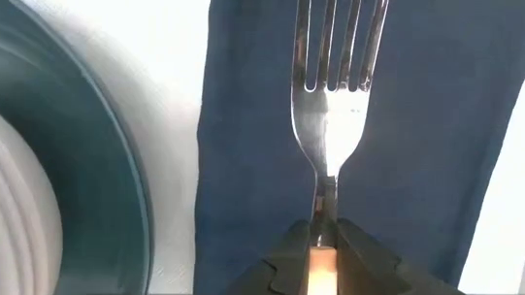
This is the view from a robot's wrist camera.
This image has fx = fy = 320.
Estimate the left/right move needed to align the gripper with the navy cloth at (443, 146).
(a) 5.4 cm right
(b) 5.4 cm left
a
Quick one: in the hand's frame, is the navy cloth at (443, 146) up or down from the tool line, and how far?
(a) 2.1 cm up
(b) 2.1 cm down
a
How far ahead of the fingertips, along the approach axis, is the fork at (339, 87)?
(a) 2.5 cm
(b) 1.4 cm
b
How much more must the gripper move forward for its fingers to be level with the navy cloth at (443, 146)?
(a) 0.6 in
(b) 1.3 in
b
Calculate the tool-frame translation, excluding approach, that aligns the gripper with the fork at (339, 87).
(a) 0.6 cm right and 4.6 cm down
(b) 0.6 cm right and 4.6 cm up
b
